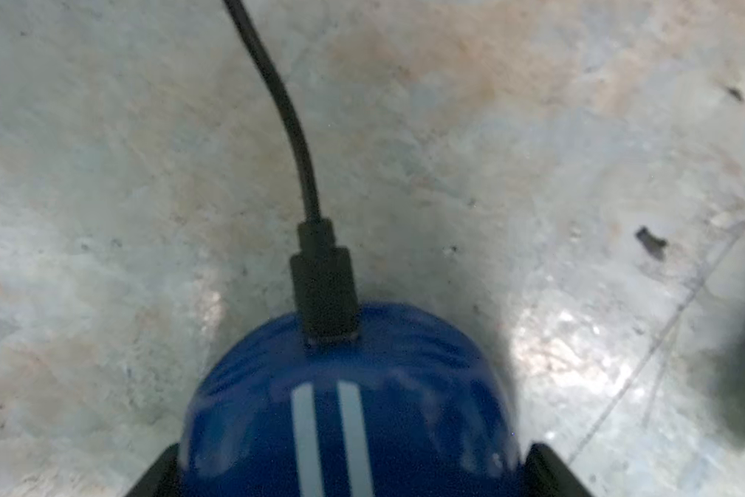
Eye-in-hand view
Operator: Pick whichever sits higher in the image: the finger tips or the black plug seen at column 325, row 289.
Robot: The black plug seen at column 325, row 289 is higher in the image.
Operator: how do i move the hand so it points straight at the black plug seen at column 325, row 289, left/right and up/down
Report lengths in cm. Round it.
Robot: The offset is 1 cm to the left and 3 cm up.
